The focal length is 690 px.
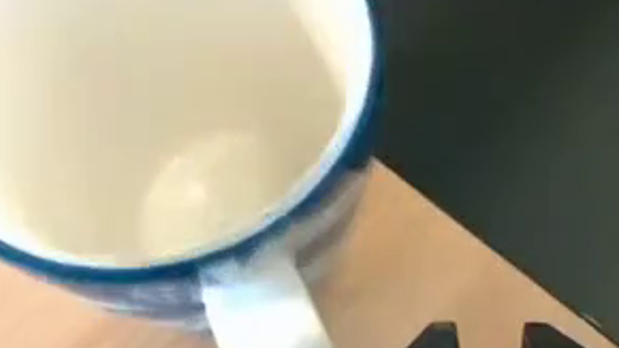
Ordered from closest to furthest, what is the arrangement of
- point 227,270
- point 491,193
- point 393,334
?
point 227,270
point 393,334
point 491,193

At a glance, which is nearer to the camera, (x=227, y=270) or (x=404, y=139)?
(x=227, y=270)

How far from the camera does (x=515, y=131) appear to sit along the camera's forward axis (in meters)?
0.274

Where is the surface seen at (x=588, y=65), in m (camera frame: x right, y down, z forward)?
(0.118, -0.047, 0.283)

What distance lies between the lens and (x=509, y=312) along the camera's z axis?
206mm

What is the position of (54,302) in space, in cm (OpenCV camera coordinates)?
(-7.4, 3.8, 21.7)

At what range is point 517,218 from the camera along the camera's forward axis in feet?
0.851

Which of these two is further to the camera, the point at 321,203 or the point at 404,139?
the point at 404,139

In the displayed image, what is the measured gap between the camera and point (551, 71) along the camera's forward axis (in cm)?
28.3

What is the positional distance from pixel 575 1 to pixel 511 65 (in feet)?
0.149

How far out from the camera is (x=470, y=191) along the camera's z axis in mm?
265

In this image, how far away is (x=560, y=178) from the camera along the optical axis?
0.867 ft

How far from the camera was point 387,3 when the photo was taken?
0.302m

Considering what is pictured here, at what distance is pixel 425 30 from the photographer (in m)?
0.295

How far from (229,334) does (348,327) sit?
9.6cm

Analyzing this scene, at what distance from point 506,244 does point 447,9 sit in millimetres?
107

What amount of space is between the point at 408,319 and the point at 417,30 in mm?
137

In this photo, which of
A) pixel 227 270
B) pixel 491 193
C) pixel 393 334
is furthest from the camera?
pixel 491 193

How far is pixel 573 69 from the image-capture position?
28.3cm

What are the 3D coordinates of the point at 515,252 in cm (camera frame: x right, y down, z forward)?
(7.8, 3.0, 25.4)

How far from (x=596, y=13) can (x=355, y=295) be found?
0.174 m

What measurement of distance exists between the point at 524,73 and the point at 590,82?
28 mm
